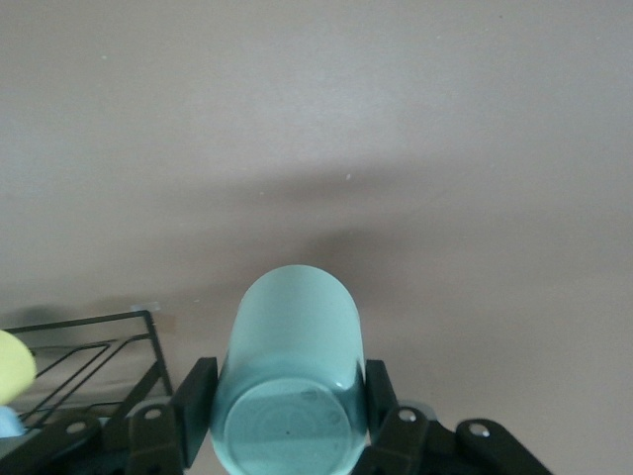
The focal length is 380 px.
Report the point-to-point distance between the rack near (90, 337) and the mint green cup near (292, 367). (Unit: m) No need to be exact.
0.39 m

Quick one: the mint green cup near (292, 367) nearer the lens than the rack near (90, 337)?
Yes

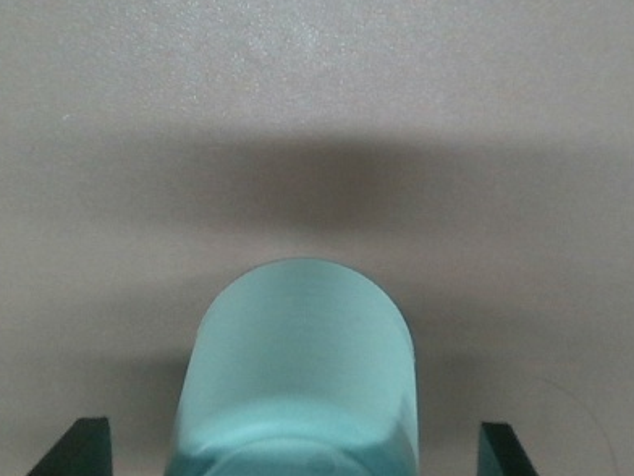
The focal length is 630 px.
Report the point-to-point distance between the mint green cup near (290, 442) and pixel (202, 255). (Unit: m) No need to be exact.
0.09 m

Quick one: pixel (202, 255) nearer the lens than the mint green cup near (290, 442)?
No

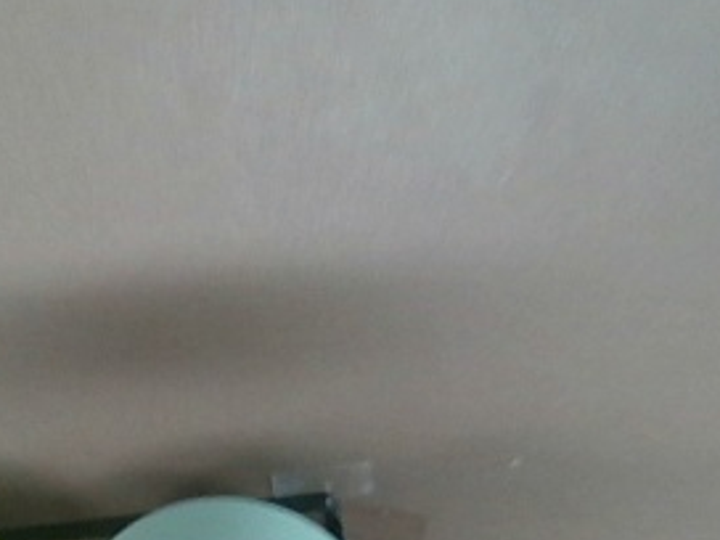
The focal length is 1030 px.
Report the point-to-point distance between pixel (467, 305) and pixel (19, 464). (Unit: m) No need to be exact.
0.14 m

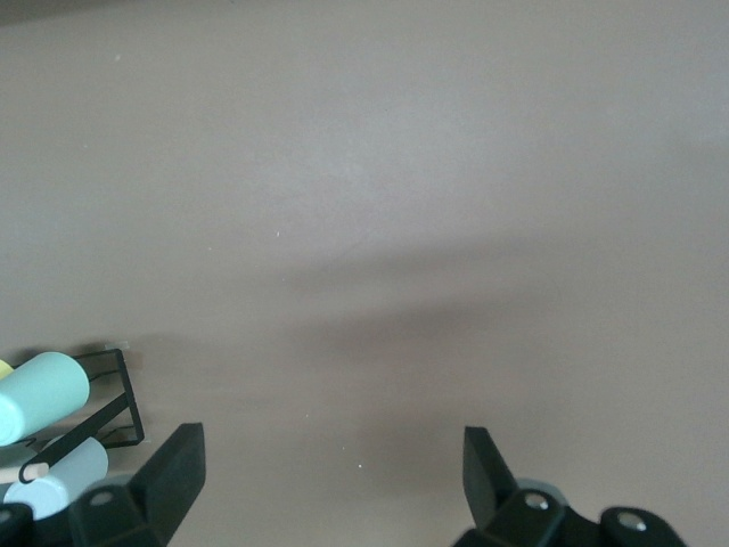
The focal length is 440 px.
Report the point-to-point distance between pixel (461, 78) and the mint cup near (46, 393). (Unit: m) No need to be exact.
0.57 m

